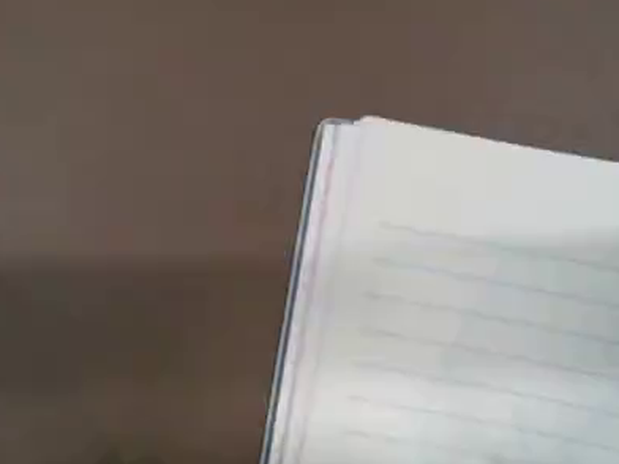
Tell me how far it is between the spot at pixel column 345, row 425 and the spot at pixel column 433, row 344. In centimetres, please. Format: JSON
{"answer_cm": 2.7}

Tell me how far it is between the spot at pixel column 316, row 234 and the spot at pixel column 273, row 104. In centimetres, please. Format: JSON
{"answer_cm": 3.1}

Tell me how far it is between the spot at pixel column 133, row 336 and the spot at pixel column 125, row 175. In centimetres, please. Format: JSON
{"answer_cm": 3.7}

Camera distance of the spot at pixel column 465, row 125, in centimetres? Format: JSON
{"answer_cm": 13.8}

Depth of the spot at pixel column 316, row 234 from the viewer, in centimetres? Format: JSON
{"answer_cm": 13.8}

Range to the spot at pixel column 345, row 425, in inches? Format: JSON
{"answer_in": 5.3}

